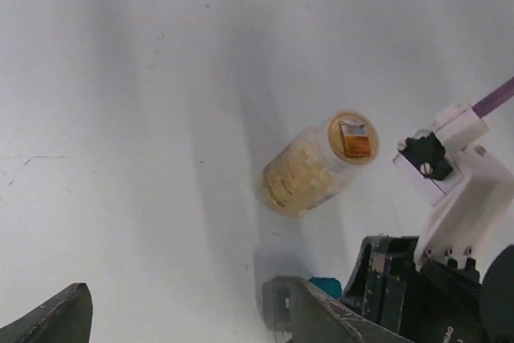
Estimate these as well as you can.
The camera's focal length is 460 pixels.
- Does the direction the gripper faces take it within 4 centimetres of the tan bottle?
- No
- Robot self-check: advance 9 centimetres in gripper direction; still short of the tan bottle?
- Yes
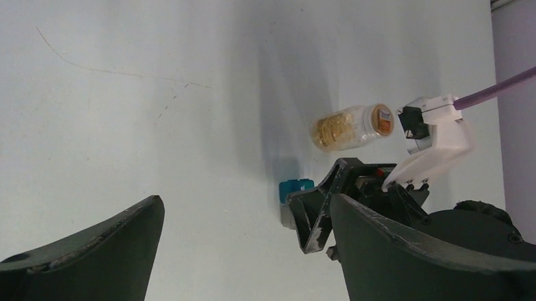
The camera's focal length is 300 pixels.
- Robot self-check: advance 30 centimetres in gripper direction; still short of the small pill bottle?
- No
